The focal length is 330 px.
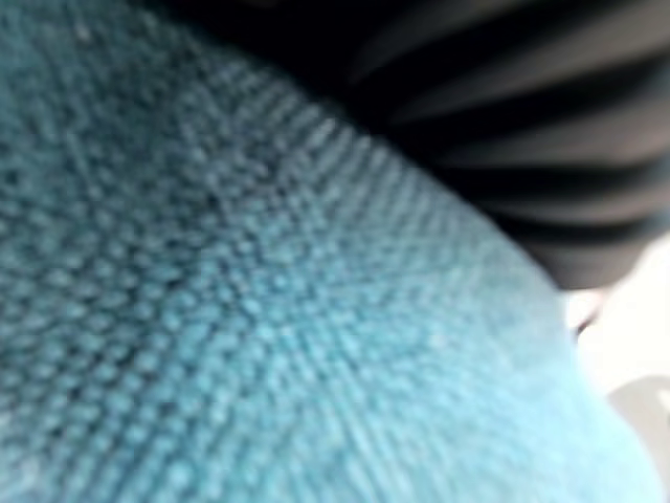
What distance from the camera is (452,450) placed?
0.156ft

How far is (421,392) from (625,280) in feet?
0.195

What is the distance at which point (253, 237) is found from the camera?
0.050 metres

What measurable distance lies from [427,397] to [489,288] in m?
0.024

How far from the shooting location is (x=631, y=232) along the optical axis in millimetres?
61

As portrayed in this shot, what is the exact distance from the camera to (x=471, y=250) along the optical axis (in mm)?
61

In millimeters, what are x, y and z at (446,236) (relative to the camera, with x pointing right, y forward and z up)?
(19, 60, 6)

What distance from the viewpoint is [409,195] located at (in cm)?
6.0

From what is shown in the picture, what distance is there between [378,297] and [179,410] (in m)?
0.031

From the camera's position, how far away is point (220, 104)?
0.174 feet

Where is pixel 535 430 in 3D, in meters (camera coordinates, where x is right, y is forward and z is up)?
(0.045, 0.077, -0.037)

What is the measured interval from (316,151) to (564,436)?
92 millimetres

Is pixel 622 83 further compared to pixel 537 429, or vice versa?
pixel 537 429

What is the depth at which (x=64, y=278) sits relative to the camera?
0.140ft

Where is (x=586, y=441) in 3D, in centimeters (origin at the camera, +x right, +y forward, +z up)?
(6.8, 9.1, -4.7)

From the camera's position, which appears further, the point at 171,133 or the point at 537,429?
the point at 537,429

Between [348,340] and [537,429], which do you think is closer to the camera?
[348,340]

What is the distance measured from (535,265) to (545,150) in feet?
0.088

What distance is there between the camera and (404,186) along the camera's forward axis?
60mm

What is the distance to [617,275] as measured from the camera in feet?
0.232
